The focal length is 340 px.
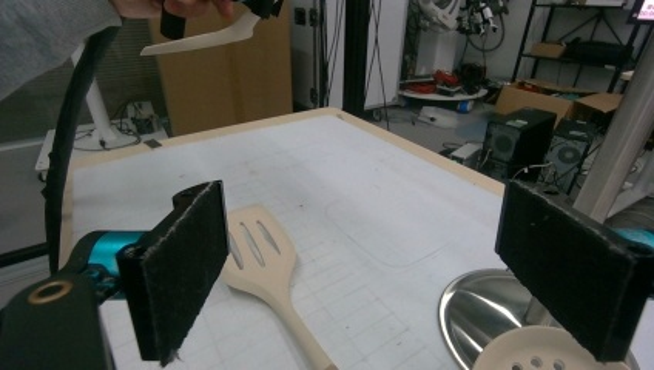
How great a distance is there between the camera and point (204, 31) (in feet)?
5.680

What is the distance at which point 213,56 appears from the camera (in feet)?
5.920

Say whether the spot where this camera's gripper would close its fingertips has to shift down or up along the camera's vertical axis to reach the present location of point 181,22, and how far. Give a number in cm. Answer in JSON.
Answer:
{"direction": "up", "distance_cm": 17.0}

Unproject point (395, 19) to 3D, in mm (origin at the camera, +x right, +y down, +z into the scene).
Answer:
(465, -1127, 2281)

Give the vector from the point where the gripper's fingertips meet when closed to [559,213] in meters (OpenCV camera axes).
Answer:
(0.042, 0.000, -0.039)

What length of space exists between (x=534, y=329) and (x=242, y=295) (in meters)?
0.238

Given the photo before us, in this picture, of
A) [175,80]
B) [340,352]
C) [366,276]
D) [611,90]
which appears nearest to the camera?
[340,352]

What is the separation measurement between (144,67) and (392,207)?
94.33 inches

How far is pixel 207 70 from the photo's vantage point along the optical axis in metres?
1.823

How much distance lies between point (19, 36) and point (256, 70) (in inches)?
67.95

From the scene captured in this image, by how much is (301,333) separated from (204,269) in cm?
22.0

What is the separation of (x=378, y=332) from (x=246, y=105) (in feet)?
6.229

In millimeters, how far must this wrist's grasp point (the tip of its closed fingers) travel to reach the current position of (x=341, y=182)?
395

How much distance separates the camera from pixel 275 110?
6.928 feet

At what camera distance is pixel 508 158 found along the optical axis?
1584mm

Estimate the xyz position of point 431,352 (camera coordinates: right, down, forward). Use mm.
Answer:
(83, 135, 267)

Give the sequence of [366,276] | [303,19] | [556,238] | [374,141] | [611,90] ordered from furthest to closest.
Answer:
[611,90]
[303,19]
[374,141]
[366,276]
[556,238]

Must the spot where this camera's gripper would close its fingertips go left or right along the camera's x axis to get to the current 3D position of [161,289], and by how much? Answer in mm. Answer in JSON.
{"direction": "left", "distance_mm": 41}

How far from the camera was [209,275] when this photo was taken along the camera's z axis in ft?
0.280

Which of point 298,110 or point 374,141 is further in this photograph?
point 298,110

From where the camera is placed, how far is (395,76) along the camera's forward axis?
2511mm

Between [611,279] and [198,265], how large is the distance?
0.279ft

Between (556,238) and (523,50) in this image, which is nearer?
(556,238)

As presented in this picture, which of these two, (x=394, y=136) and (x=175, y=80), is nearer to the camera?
(x=394, y=136)

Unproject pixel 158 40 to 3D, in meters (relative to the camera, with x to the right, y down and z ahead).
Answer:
(-0.863, -0.730, 1.696)

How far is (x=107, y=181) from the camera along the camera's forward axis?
0.511 m

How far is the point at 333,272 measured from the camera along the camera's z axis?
344 mm
